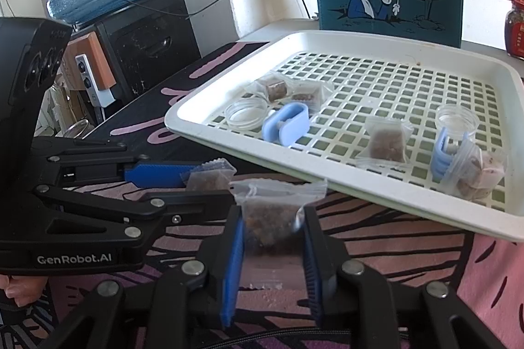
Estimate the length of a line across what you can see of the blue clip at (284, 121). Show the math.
Real size: about 2.8 cm
Endpoints: (277, 111), (297, 139)
Size in pixels = sqrt((297 - 277)^2 + (139 - 111)^2) = 34 px
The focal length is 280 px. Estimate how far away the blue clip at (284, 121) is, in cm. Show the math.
Depth = focal length * real size / size in pixels = 280 * 2.8 / 34 = 23.1 cm
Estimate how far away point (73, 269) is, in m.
0.084
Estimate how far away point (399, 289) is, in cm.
7.1
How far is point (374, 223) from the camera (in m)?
0.166
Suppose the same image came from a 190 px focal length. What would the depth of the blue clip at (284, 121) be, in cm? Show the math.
Depth = focal length * real size / size in pixels = 190 * 2.8 / 34 = 15.6 cm
